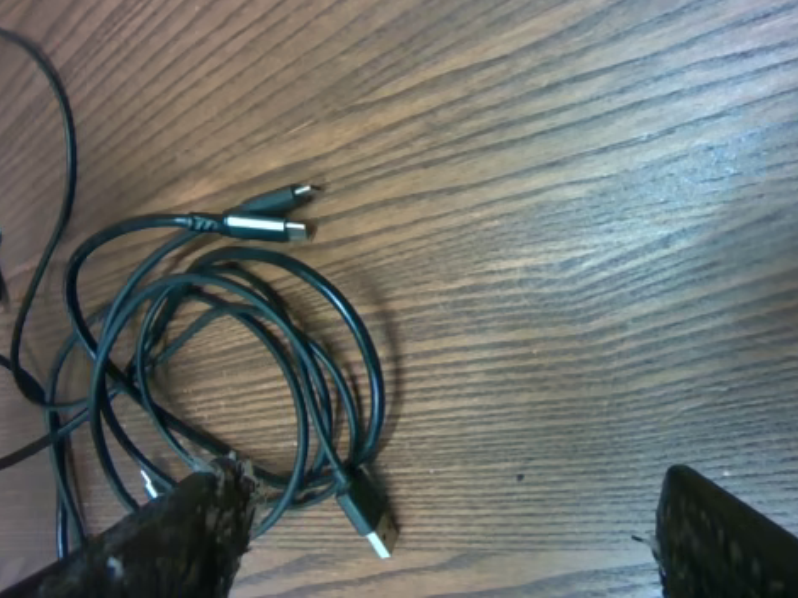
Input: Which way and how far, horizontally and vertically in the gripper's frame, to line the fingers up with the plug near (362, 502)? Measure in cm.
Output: left 3.7 / down 8.1
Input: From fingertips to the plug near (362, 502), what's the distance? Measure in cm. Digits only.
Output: 11.8
